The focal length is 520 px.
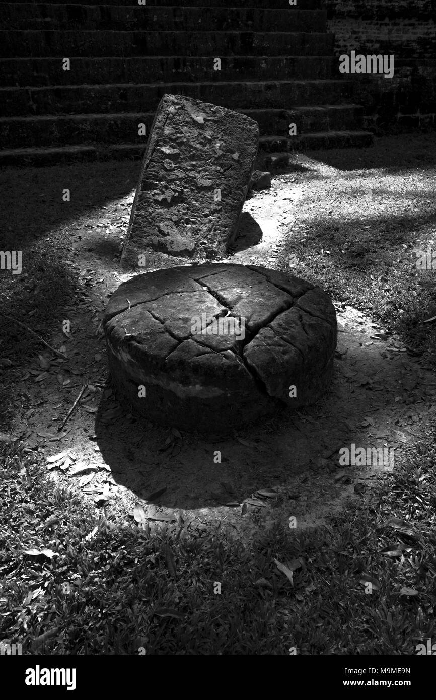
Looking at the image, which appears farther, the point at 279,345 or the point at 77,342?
the point at 77,342

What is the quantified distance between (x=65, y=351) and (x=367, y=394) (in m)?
2.10

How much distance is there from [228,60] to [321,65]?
1856mm

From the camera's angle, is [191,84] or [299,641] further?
[191,84]

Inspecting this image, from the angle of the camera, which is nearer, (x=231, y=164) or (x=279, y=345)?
(x=279, y=345)

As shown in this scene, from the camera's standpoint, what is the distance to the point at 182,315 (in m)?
2.94

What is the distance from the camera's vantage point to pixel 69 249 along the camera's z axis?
192 inches

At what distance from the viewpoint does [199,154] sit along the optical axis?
5109 millimetres

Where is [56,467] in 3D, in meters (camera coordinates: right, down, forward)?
(-0.88, 0.64, 2.82)

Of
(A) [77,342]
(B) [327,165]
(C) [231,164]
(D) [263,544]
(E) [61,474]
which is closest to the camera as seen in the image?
(D) [263,544]

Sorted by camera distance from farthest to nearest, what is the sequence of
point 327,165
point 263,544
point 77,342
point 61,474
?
point 327,165 > point 77,342 > point 61,474 > point 263,544

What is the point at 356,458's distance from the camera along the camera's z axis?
9.08ft

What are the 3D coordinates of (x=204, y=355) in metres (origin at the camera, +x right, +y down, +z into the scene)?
(-0.07, 0.03, 2.68)

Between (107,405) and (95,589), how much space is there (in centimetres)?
128

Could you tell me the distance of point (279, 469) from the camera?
2.70 m

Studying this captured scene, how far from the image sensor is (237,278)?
10.7ft

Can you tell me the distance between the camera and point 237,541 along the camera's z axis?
7.61ft

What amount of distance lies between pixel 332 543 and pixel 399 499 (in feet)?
1.48

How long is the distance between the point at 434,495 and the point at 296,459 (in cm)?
69

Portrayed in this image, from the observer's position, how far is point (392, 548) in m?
2.25

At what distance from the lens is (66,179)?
21.1ft

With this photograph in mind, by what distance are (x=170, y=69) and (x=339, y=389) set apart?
6.92 metres

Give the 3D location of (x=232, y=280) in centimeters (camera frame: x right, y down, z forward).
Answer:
(9, -44, 325)
